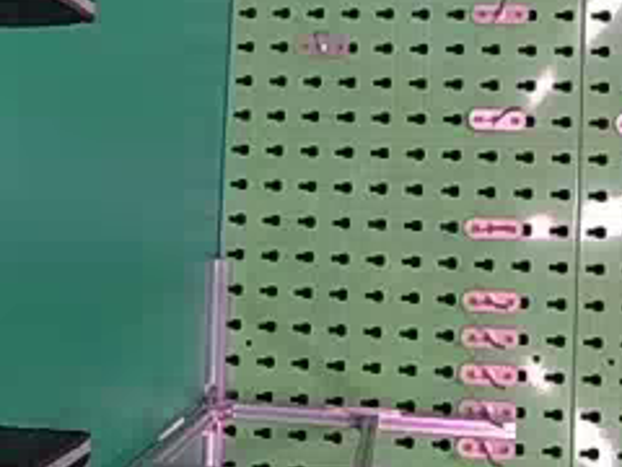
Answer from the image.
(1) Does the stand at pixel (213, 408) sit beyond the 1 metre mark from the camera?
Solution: Nope
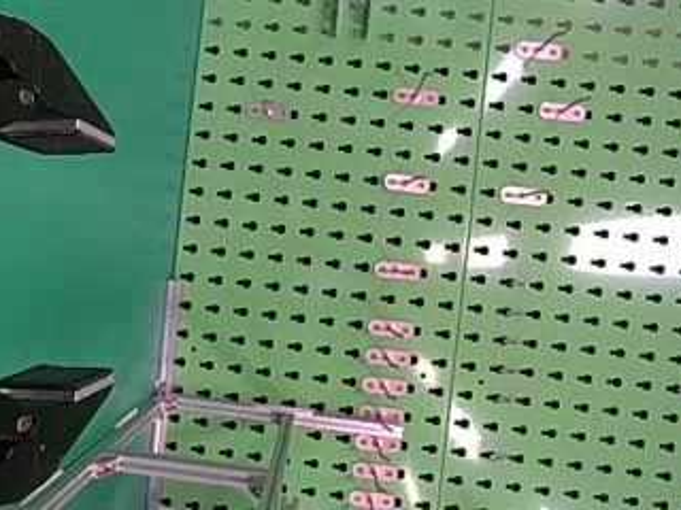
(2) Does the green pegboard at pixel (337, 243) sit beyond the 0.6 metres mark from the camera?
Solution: Yep
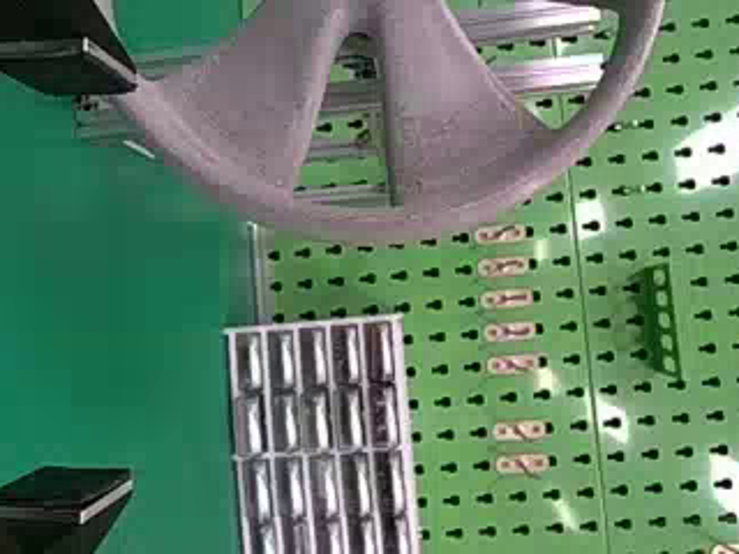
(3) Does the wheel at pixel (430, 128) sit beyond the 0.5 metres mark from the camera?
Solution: Nope
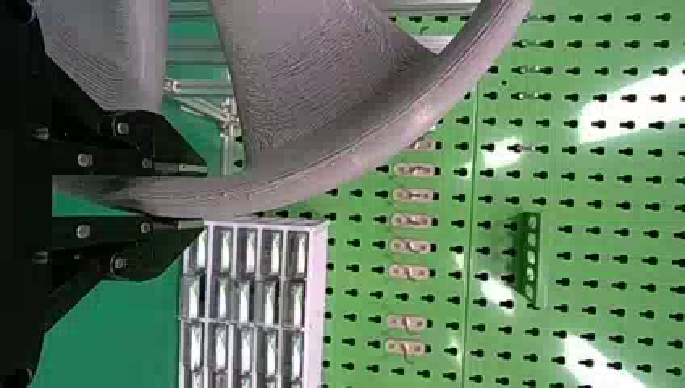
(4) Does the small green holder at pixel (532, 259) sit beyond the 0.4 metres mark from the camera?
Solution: Yep
